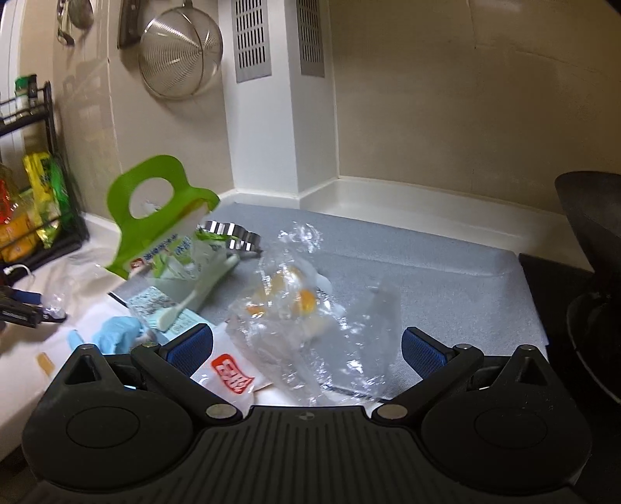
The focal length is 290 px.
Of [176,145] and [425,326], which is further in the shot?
[176,145]

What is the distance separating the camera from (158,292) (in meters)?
0.29

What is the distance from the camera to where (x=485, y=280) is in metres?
0.30

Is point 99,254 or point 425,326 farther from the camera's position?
point 99,254

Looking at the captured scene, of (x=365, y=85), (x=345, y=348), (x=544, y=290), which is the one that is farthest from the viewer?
(x=365, y=85)

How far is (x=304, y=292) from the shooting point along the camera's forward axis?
0.26 m

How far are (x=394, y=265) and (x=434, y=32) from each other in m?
0.41

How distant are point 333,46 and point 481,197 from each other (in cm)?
39.4

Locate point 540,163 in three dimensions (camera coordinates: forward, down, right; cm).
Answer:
(35.5, -16.1, 38.5)

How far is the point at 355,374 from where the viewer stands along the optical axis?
0.703 ft

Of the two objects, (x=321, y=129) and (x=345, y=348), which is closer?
(x=345, y=348)

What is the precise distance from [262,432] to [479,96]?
20.63 inches

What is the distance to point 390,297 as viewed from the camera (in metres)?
0.30

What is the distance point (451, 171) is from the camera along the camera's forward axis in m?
0.45

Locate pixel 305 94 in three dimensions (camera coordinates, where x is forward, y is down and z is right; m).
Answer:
(0.431, -0.275, -0.009)

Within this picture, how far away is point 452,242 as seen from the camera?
14.94 inches

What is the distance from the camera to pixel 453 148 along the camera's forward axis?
0.43m

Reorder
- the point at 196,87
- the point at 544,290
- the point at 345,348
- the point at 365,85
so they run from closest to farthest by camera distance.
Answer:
the point at 345,348
the point at 544,290
the point at 196,87
the point at 365,85

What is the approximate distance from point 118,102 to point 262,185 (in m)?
0.29

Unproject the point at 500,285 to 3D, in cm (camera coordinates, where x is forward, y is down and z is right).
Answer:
(28.8, 3.1, 22.2)

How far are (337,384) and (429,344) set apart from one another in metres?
0.12

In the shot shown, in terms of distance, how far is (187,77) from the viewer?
1.170 ft

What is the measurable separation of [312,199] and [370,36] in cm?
33.3
